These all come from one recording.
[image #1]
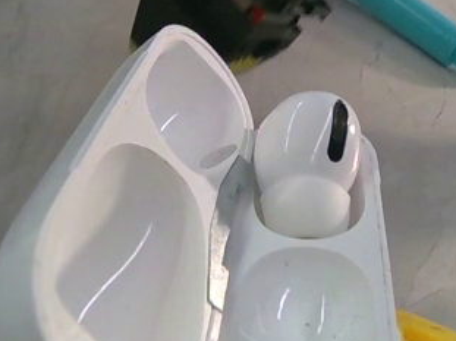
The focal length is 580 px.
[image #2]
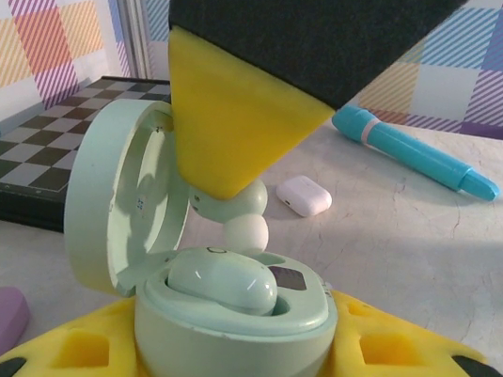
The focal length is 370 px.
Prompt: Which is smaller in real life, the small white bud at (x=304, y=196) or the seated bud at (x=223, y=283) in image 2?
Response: seated bud

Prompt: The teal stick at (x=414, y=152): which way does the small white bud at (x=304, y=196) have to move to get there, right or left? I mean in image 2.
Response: right

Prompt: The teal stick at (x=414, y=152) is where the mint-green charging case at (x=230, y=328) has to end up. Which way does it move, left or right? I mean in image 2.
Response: right

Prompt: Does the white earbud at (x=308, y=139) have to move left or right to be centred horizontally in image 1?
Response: left

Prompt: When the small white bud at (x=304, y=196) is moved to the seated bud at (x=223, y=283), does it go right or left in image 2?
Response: left

